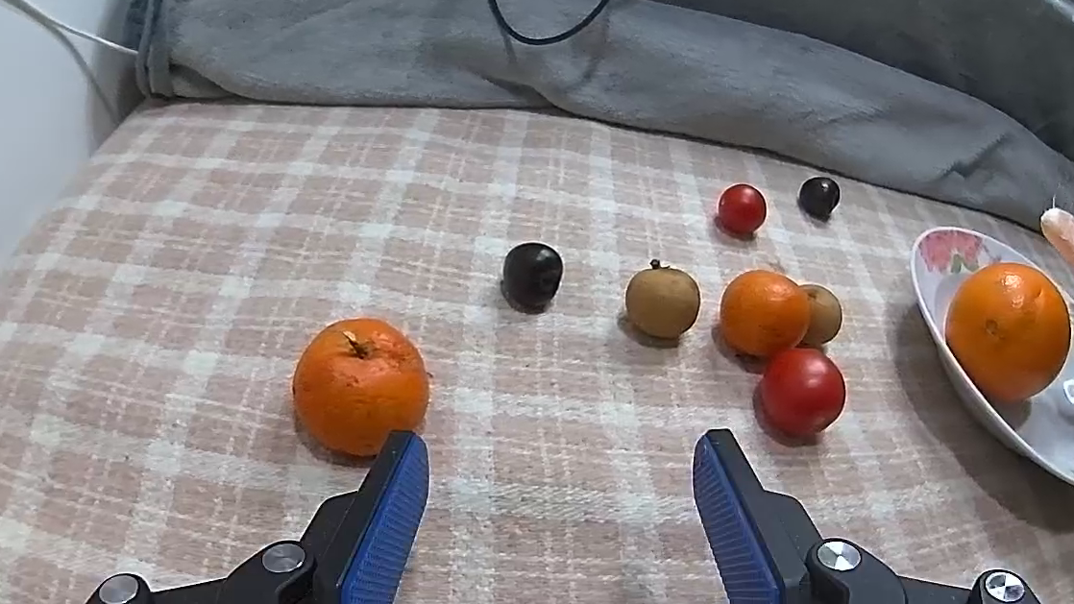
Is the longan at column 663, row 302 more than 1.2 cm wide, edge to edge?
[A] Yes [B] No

[A]

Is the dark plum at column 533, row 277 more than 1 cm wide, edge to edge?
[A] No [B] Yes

[B]

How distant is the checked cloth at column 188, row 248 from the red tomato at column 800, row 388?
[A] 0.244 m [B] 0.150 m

[A]

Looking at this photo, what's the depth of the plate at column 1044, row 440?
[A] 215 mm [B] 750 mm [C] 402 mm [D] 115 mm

[A]

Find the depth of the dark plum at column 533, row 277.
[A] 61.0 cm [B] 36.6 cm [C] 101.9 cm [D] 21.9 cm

[D]

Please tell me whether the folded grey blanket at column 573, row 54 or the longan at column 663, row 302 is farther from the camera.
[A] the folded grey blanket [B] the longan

[A]

